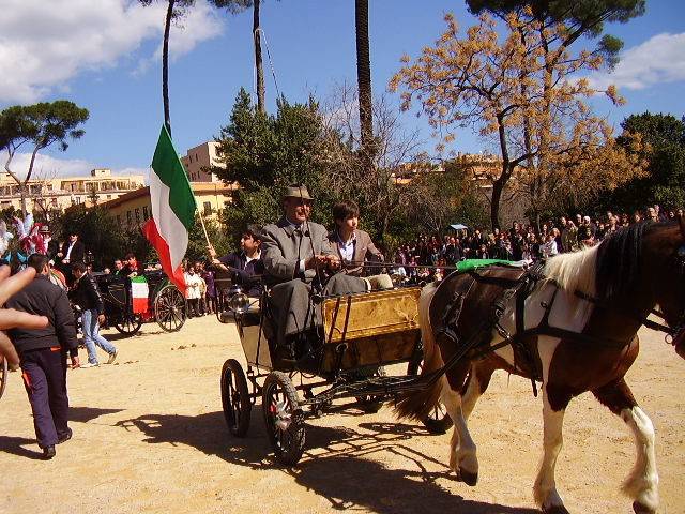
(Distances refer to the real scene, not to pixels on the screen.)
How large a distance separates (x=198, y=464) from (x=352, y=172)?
17.2 metres

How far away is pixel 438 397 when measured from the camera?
5.14 meters

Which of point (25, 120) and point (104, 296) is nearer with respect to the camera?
point (104, 296)

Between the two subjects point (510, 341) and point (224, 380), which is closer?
point (510, 341)

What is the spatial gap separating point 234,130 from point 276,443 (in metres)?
21.2

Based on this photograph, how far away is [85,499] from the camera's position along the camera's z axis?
15.9 ft

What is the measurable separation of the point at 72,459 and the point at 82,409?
215 centimetres

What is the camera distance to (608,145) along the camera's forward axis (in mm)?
21734

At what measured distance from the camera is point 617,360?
12.0 ft

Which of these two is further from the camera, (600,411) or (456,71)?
(456,71)

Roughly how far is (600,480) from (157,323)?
1287cm

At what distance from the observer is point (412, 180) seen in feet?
73.3

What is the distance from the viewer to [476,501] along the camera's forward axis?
4.19m

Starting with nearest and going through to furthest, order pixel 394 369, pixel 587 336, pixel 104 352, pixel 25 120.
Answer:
1. pixel 587 336
2. pixel 394 369
3. pixel 104 352
4. pixel 25 120

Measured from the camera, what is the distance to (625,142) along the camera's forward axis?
83.1ft

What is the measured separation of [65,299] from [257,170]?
61.7ft

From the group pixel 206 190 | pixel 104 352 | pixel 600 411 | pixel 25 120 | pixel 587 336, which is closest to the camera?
pixel 587 336

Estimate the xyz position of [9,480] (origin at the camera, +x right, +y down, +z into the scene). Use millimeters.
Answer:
(-2871, 1922, 5496)

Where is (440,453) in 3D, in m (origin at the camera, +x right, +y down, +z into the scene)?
(0.82, 1.64, 5.33)

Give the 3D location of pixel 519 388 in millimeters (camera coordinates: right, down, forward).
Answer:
(1976, 1463, 7121)

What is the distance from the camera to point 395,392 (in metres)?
4.94

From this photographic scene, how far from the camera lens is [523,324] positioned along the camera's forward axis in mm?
4047

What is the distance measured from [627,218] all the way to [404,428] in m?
16.9
